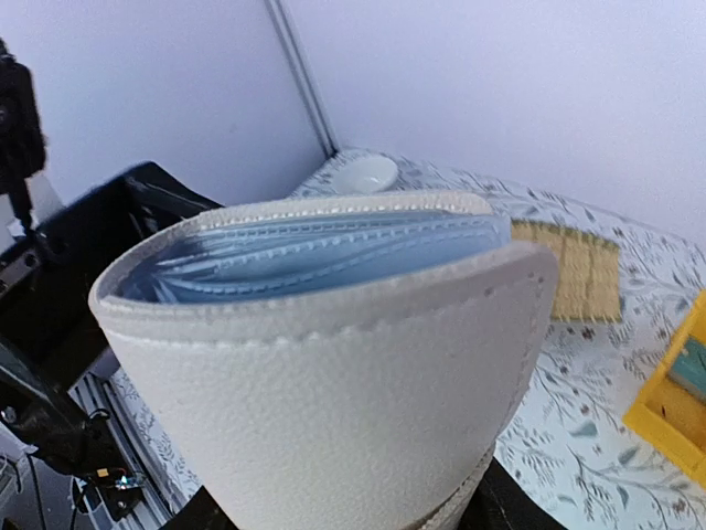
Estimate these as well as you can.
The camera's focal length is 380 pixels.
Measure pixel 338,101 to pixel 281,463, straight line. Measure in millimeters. ~801 millimeters
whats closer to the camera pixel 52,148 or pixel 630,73 pixel 630,73
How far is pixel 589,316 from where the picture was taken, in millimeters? ~387 millimeters
